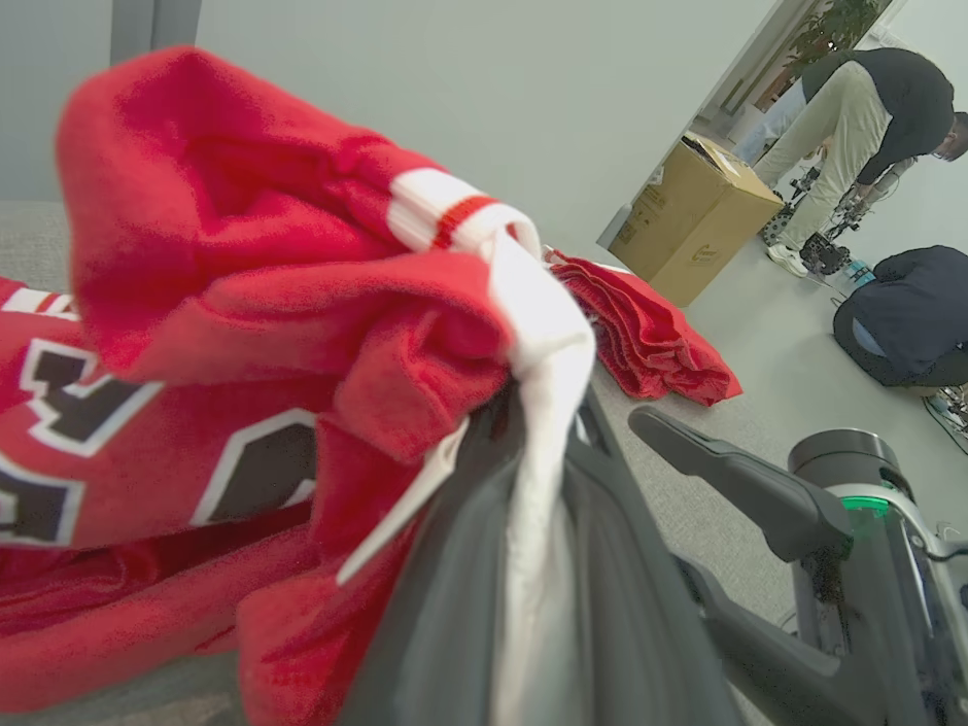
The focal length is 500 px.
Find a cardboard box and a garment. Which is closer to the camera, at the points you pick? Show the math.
Cardboard box: at (695, 217), depth ≈ 110.7 cm
Garment: at (929, 307), depth ≈ 186.3 cm
Depths: 110.7 < 186.3
Closer to the camera: cardboard box
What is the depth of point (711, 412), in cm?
42.9
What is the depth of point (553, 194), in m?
1.022
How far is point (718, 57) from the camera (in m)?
0.975
